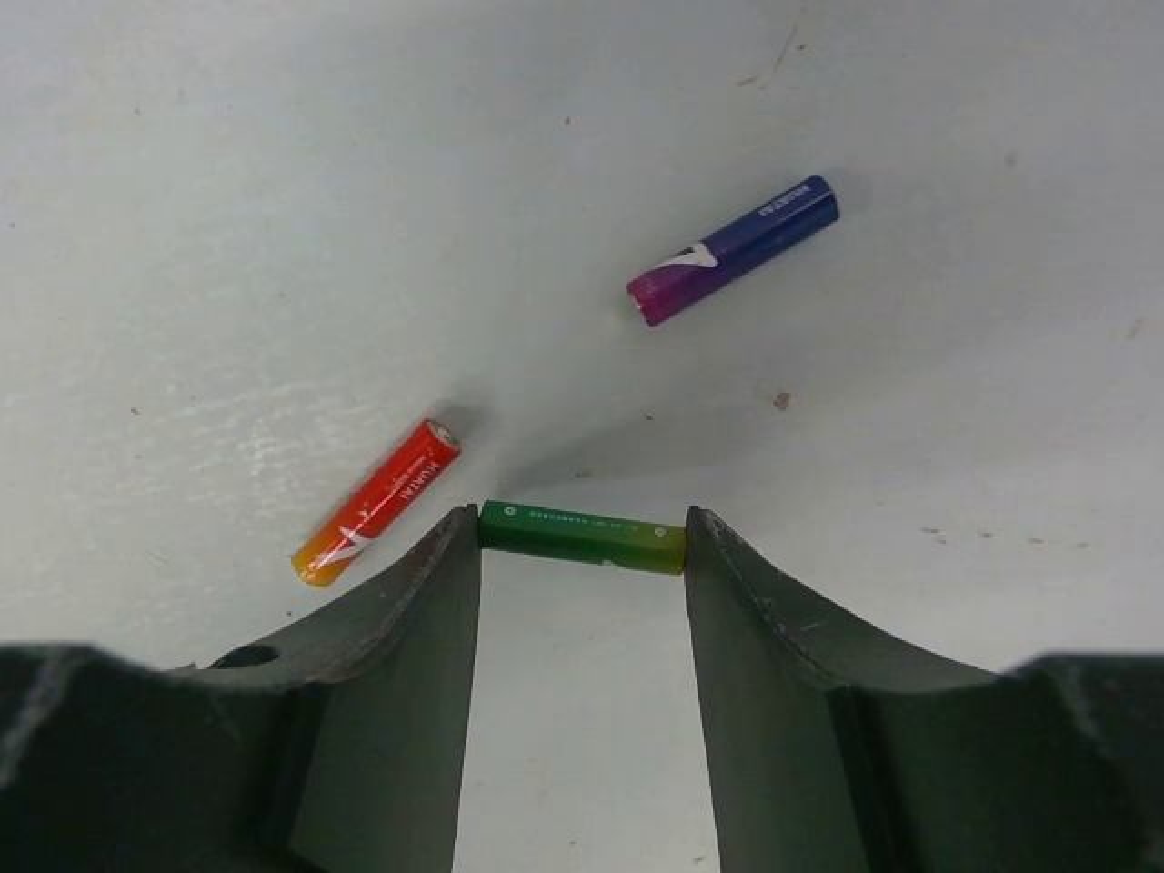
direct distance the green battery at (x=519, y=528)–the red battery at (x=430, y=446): 25 mm
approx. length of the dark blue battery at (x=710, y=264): 43 mm
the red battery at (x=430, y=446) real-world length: 43 mm
